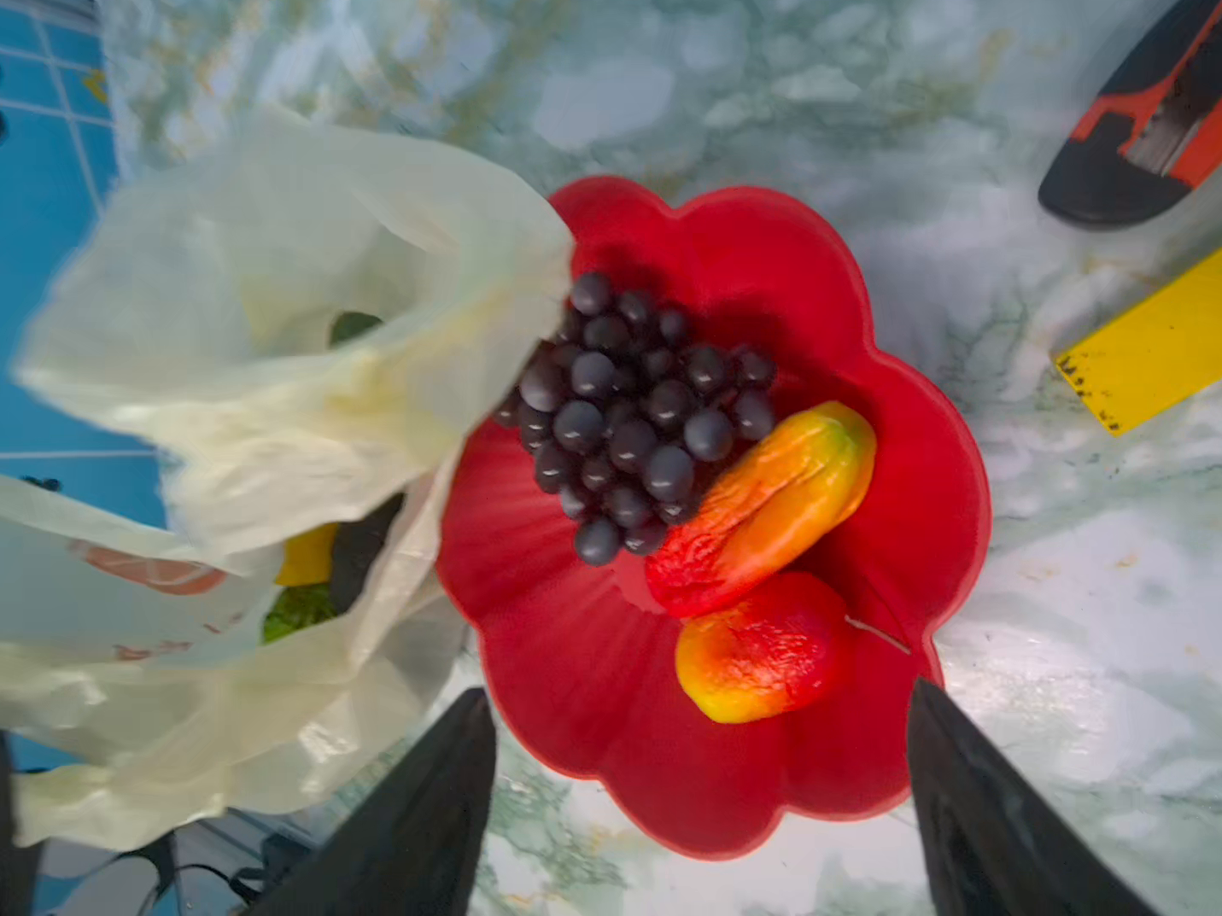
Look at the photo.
<question>The round red-yellow fruit at pixel [759, 658] — real length? Tell me briefly.</question>
<answer>About 2.8 inches, I think.</answer>
<question>Depth to the round red-yellow fruit at pixel [759, 658], please. Tell me briefly.</question>
<answer>Maybe 8.4 inches.</answer>
<question>what depth is the long red-orange fruit at pixel [763, 503] at
Answer in a sentence.</question>
<answer>Its depth is about 8.3 inches.</answer>
